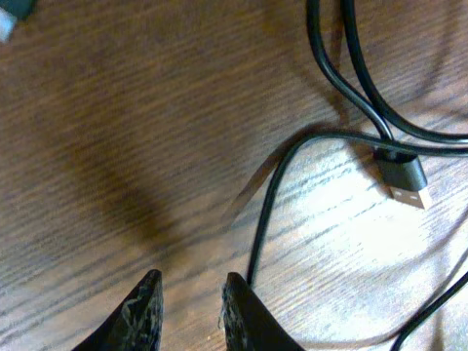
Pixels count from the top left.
For the fingers to point straight at the small plug at (400, 166), how much horizontal and vertical travel is needed in cm? Answer in a sentence. Move 7 centimetres right and 2 centimetres up to align with the small plug at (400, 166).
How far must you still advance to be level with the small plug at (400, 166) in cm? Tell me briefly. Roughly 4 centimetres ahead of the tips.
